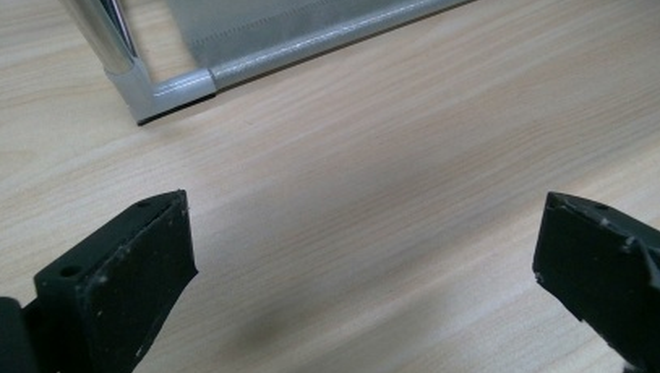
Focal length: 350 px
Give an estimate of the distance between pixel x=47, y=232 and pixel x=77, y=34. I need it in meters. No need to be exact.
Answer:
The distance is about 0.10 meters.
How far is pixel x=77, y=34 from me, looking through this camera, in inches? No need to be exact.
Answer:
The camera is 7 inches from pixel x=77, y=34.
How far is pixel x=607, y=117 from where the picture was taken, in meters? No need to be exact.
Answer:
0.16 meters, roughly.
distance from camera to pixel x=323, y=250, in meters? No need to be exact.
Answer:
Depth: 0.13 meters.
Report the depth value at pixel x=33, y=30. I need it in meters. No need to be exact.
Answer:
It's 0.17 meters away.
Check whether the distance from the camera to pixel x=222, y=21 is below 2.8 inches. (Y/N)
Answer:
N
